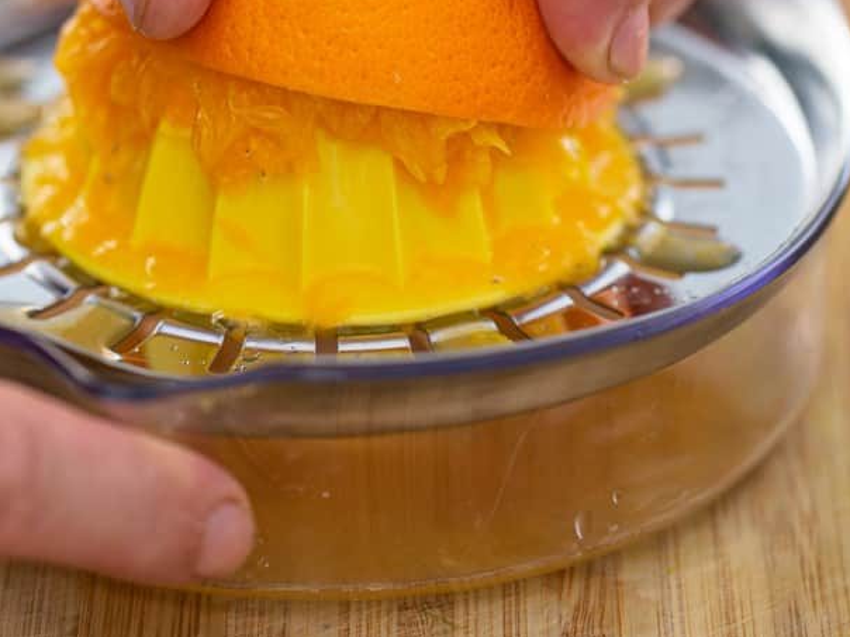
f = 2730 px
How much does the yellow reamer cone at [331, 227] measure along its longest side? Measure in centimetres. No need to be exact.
8 centimetres, roughly.
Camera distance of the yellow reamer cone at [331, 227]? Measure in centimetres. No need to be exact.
Somewhere near 35 centimetres.
